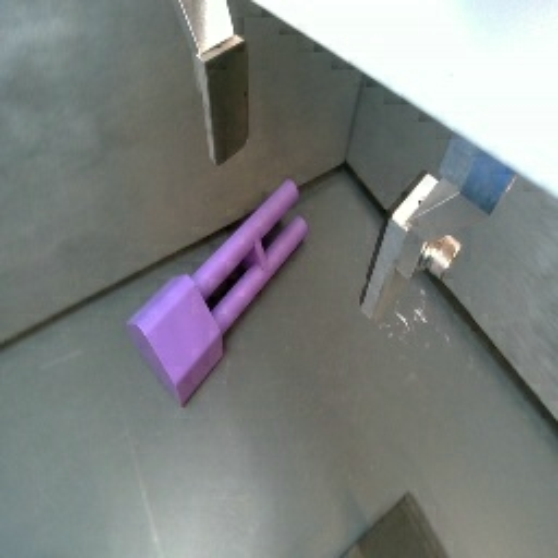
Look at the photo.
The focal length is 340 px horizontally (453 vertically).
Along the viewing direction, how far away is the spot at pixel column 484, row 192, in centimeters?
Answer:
9.1
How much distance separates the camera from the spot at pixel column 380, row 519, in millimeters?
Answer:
187
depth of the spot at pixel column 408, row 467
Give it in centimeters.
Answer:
22.1
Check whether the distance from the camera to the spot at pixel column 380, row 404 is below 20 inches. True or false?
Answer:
True.
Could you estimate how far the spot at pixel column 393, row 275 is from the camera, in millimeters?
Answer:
124
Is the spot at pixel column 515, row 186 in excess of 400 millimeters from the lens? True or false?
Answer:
False.
